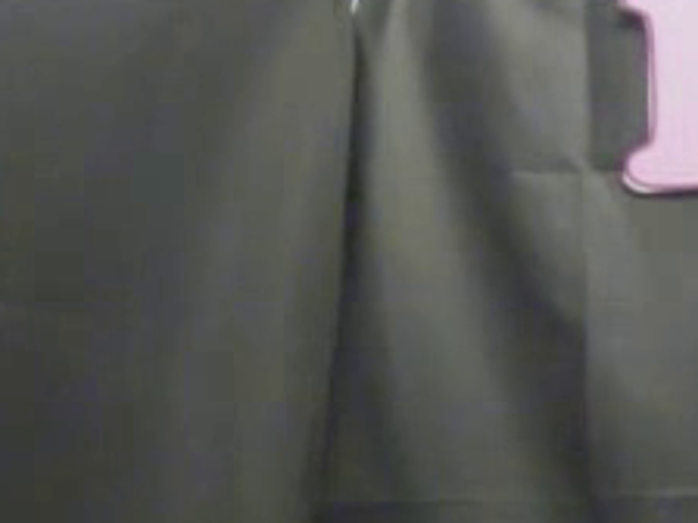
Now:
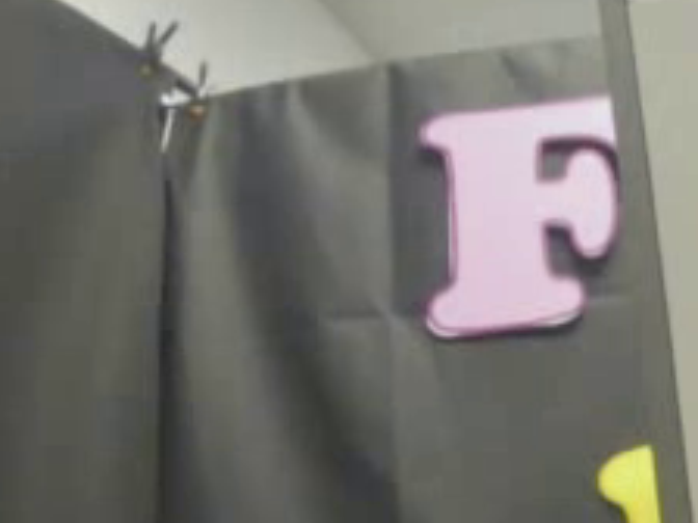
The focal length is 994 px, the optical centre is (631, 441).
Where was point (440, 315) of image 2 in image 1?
[637, 172]
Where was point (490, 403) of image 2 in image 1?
[685, 259]
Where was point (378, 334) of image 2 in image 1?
[573, 188]
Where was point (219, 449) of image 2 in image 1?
[404, 300]
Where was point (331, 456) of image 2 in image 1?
[520, 309]
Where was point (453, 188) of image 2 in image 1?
[653, 50]
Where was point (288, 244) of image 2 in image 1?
[481, 99]
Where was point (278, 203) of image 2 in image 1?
[472, 61]
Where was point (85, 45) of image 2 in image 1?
out of view
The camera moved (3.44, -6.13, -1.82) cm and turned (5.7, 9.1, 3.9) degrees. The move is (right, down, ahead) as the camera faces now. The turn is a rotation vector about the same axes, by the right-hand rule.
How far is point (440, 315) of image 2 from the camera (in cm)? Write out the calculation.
Match in image 1: (637, 172)
Lens distortion: too large to triangulate
Estimated depth ≈ 111.4 cm
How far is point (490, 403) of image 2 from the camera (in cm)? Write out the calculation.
Match in image 1: (685, 259)
Lens distortion: too large to triangulate
Estimated depth ≈ 107.4 cm
